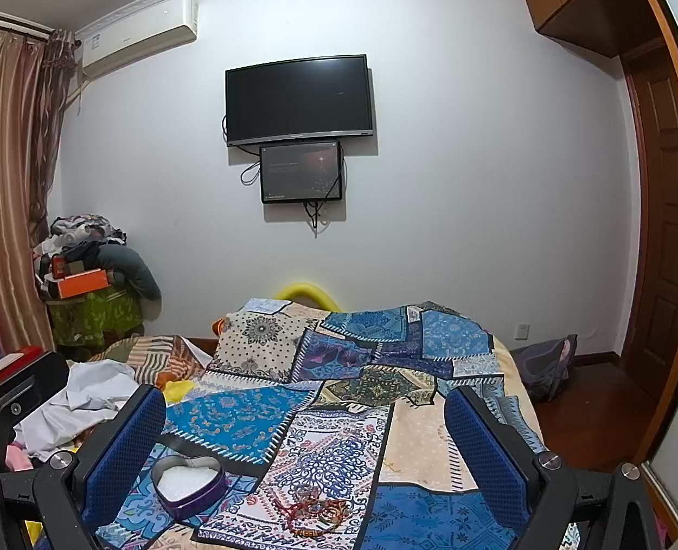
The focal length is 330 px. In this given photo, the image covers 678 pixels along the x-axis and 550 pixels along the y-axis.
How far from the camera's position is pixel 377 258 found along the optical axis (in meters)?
1.689

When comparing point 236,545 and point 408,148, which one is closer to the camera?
point 236,545

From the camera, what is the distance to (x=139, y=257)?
1.623m

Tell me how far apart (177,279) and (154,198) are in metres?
0.502

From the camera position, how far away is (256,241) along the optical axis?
1.714m

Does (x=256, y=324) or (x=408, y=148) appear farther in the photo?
(x=408, y=148)

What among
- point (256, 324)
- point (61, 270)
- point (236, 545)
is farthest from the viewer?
point (61, 270)

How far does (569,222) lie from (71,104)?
3.311 m

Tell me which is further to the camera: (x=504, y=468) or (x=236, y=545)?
(x=236, y=545)

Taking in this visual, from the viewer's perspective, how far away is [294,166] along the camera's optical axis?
154.8 cm

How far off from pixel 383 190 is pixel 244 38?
117.3 centimetres

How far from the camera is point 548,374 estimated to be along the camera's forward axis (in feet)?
4.598

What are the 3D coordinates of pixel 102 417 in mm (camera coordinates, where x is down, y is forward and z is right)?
(369, 656, -609)

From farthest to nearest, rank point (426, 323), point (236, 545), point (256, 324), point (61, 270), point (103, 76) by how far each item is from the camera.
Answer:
1. point (103, 76)
2. point (61, 270)
3. point (426, 323)
4. point (256, 324)
5. point (236, 545)

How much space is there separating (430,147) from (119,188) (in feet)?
5.935

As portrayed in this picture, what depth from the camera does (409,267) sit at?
168.6 cm

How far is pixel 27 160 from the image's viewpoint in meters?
1.316

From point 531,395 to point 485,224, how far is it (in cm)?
90.7

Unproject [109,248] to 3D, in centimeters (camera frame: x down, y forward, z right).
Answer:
(-16.2, 148.6, -121.7)

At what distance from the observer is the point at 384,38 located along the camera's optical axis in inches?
57.09

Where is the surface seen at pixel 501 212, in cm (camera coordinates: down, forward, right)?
(-33.4, 158.8, 85.3)

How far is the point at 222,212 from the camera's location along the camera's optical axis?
1.693 metres

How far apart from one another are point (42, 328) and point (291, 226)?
1.557 meters
